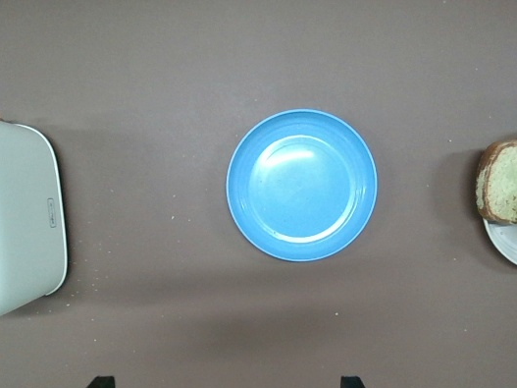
Operator: To put the white toaster dead centre, is aiming the camera a bit more to the right the correct fix?
Robot: no
Operator: If you stood opposite the camera facing the lens, which side is the white toaster on, right or left?
Robot: right
